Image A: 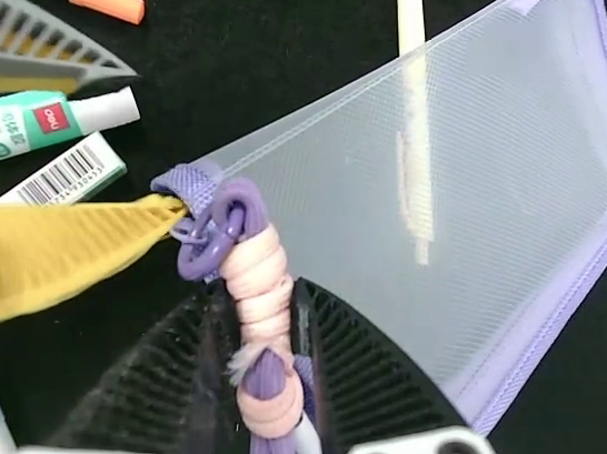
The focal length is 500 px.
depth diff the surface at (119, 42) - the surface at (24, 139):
26 mm.
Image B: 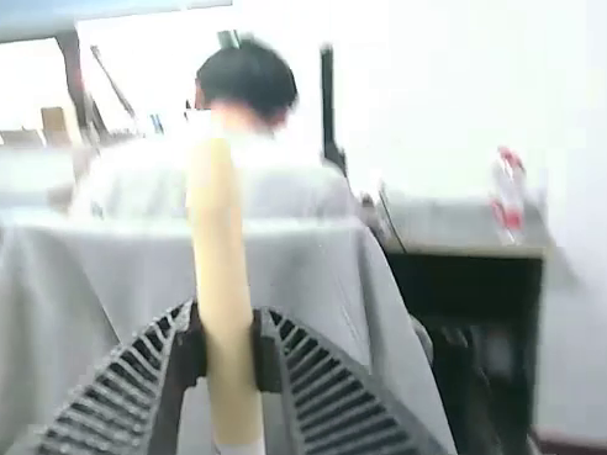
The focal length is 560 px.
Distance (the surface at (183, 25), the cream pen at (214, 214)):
2450 mm.
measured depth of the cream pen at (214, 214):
120 mm.
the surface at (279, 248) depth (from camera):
580 mm.
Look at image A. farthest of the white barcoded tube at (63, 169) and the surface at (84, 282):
The white barcoded tube at (63, 169).
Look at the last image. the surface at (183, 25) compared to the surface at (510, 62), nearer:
The surface at (510, 62).
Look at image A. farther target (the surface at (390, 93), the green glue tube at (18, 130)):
The surface at (390, 93).
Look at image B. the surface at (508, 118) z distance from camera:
1719 mm.
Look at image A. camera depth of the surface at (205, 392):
95 mm.
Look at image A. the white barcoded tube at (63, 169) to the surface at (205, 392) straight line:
112 mm.
